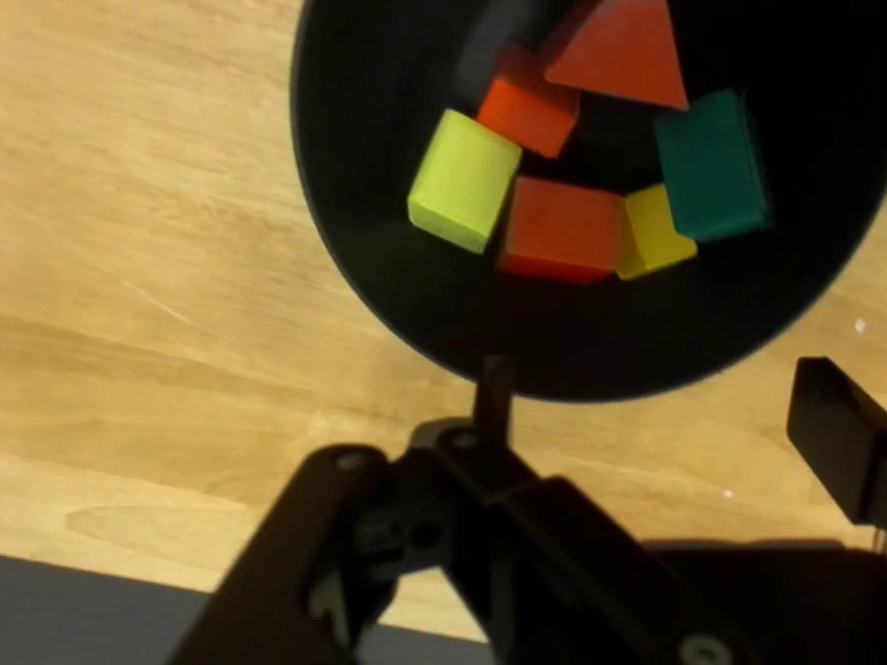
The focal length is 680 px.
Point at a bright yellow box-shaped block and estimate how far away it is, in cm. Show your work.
Pixel: (470, 158)
Edges: (439, 236), (486, 129)
Apparent span = √((486 − 439)² + (236 − 129)²) = 117 px
Physical span ≈ 3.9 cm
Depth = focal length × physical span / apparent span = 680 × 3.9 / 117 = 22.7 cm
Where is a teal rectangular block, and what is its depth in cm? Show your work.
Pixel: (705, 135)
Edges: (696, 101), (726, 237)
Apparent span = √((726 − 696)² + (237 − 101)²) = 139 px
Physical span ≈ 4.4 cm
Depth = focal length × physical span / apparent span = 680 × 4.4 / 139 = 21.5 cm
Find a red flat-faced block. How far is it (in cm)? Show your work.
Pixel: (561, 246)
Edges: (508, 222), (619, 243)
Apparent span = √((619 − 508)² + (243 − 222)²) = 113 px
Physical span ≈ 3.8 cm
Depth = focal length × physical span / apparent span = 680 × 3.8 / 113 = 22.9 cm
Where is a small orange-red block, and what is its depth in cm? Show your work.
Pixel: (528, 112)
Edges: (492, 82), (574, 123)
Apparent span = √((574 − 492)² + (123 − 82)²) = 92 px
Physical span ≈ 2.8 cm
Depth = focal length × physical span / apparent span = 680 × 2.8 / 92 = 20.7 cm
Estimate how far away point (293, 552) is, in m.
0.09
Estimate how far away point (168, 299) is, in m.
0.28
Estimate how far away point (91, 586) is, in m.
0.36
